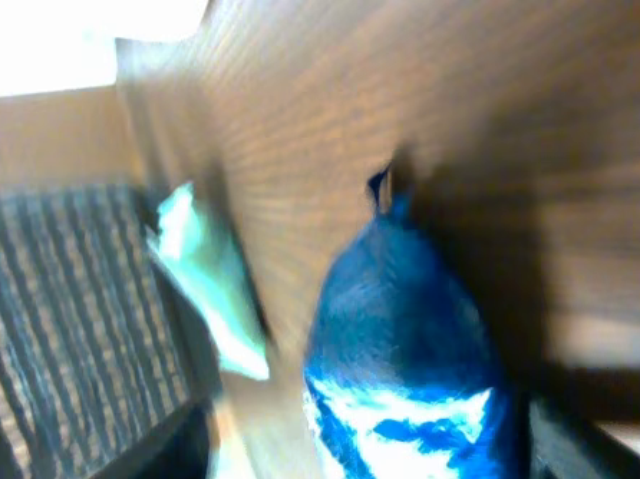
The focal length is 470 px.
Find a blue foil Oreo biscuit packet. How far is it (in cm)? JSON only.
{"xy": [409, 396], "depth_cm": 8.4}
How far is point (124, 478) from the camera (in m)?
0.064
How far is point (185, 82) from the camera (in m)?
0.306
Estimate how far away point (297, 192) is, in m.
0.181
